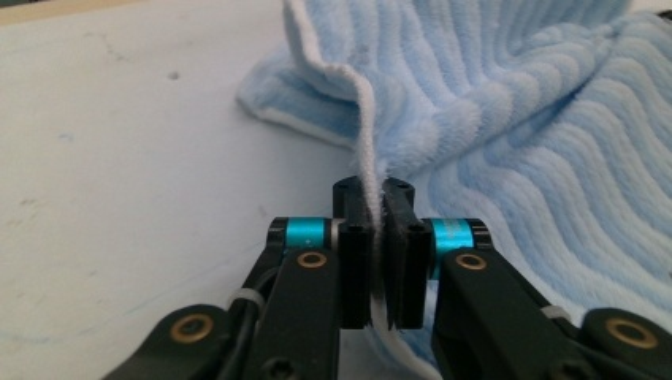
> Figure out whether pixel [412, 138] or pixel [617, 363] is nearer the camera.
pixel [617, 363]
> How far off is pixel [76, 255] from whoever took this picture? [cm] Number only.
11.7
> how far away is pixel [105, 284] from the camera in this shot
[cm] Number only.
11.2
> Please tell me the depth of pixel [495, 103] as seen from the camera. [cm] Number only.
14.6
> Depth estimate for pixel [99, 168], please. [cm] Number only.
14.1
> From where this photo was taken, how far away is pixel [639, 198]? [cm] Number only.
13.3
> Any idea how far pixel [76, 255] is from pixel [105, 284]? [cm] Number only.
1.7
